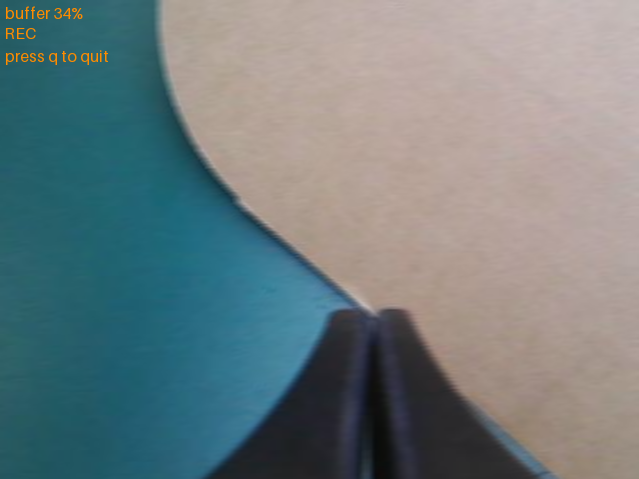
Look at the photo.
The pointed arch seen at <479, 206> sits 268 mm from the camera.
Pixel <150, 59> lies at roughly 303 mm from the camera.
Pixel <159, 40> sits 306 mm from the camera.
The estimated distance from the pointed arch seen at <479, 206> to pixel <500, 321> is 43 mm.
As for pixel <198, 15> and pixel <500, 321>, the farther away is pixel <198, 15>.
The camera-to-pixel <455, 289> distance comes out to 260 mm.
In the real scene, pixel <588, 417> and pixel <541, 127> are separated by 108 mm, point to point.
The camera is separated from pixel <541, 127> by 275 mm.
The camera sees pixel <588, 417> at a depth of 243 mm.
